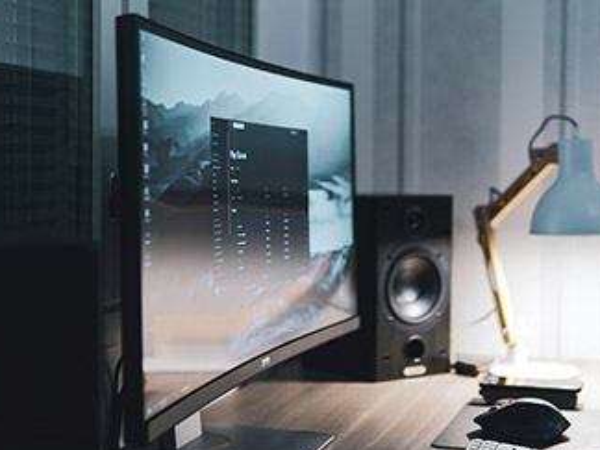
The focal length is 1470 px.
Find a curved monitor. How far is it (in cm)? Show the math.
Position in the image: (225, 221)
Opposite edges: (213, 399), (232, 54)
Apparent size = sqrt((232 - 213)^2 + (399 - 54)^2) = 346 px
Real size ≈ 37.7 cm
Depth = focal length * real size / apparent size = 1470 * 37.7 / 346 = 160.2 cm
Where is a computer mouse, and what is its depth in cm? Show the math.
Position in the image: (523, 423)
Opposite edges: (475, 421), (569, 425)
Apparent size = sqrt((569 - 475)^2 + (425 - 421)^2) = 94 px
Real size ≈ 11.4 cm
Depth = focal length * real size / apparent size = 1470 * 11.4 / 94 = 178.3 cm
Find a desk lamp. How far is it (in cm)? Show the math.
Position in the image: (549, 219)
Opposite edges: (508, 376), (573, 119)
Apparent size = sqrt((573 - 508)^2 + (376 - 119)^2) = 265 px
Real size ≈ 37.0 cm
Depth = focal length * real size / apparent size = 1470 * 37.0 / 265 = 205.2 cm
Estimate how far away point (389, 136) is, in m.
2.471
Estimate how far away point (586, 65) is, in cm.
234.6
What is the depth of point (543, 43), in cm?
237.4
